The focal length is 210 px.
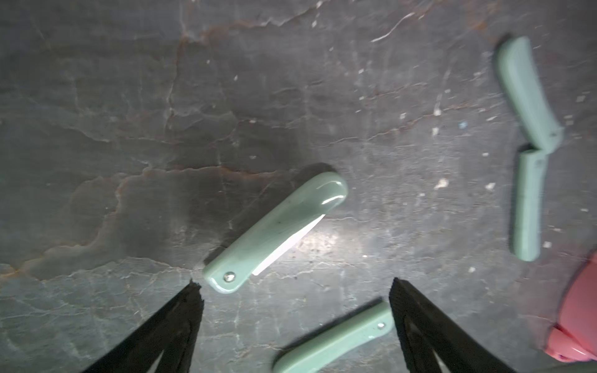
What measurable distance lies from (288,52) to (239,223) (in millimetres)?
97

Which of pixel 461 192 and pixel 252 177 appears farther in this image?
pixel 461 192

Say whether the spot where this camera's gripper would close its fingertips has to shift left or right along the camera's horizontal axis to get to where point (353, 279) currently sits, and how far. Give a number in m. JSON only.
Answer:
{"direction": "right", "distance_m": 0.041}

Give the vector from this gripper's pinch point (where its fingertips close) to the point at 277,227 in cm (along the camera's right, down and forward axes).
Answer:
(-1.3, -2.3, 3.2)

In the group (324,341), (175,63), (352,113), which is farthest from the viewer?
(324,341)

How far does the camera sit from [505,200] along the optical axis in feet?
0.592

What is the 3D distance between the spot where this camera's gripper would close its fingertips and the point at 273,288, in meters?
0.052

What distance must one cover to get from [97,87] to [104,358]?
0.339ft

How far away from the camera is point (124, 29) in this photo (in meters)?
0.096

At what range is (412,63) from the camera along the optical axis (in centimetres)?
13.5

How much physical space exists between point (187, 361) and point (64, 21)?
0.472ft

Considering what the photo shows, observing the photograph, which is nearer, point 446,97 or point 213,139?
point 213,139

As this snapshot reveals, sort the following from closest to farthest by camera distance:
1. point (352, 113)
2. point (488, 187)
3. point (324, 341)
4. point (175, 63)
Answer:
1. point (175, 63)
2. point (352, 113)
3. point (324, 341)
4. point (488, 187)

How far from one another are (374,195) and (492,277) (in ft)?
0.518

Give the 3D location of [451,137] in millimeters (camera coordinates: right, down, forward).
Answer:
(114, -28, 154)

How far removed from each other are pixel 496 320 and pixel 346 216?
8.25 inches

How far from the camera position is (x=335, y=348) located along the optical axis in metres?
0.152

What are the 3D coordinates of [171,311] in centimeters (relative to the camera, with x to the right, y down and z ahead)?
(-4.6, 4.6, 7.6)

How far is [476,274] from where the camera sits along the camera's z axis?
0.189 m

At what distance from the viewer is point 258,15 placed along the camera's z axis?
0.355ft

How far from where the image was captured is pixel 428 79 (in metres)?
0.140

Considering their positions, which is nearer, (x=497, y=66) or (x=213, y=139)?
(x=213, y=139)

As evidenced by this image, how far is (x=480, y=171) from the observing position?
16.7cm

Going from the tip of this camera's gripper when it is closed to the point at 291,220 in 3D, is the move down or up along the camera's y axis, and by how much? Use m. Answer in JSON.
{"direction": "up", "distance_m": 0.026}

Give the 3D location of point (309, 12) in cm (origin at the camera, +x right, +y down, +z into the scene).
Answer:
(0.7, -8.5, 11.4)

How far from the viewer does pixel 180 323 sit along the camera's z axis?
0.078 meters

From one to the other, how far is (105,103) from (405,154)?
0.175m
